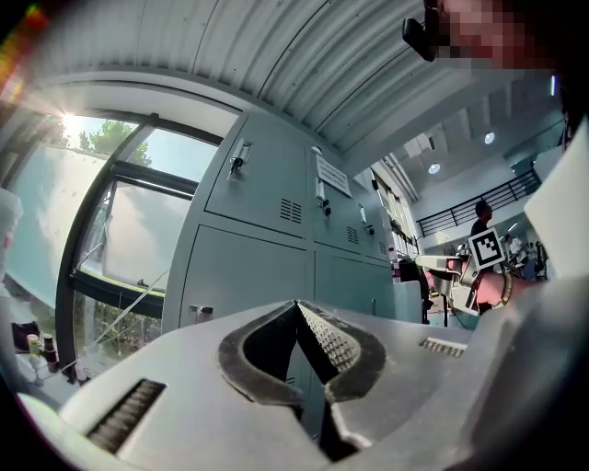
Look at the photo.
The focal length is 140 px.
Question: closer one? the point at (335, 342) / the point at (295, 215)
1. the point at (335, 342)
2. the point at (295, 215)
Answer: 1

Question: Who is nearer to the camera, the point at (400, 163) or the point at (207, 252)?
1. the point at (400, 163)
2. the point at (207, 252)
Answer: 2

Question: Find the distance between the point at (383, 194) and the camera.
1. 186.8 centimeters
2. 88.8 centimeters
3. 825.3 centimeters
4. 392.6 centimeters
Answer: 4

